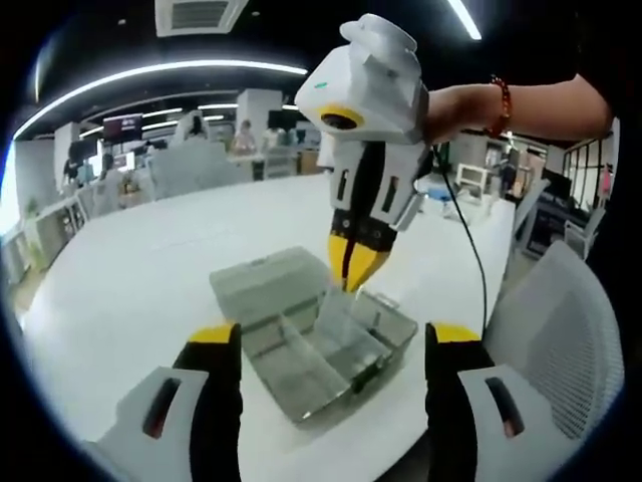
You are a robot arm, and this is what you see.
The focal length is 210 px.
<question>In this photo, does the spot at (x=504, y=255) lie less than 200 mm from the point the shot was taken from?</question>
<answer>No.</answer>
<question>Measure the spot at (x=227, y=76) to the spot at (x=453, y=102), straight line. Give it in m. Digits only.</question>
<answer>5.025</answer>
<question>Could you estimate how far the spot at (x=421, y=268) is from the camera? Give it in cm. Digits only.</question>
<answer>39.6</answer>
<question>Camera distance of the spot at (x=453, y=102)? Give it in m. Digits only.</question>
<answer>0.140</answer>
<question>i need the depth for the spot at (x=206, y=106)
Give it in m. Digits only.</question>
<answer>3.524</answer>
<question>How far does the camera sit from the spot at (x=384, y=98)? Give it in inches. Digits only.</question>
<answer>3.7</answer>
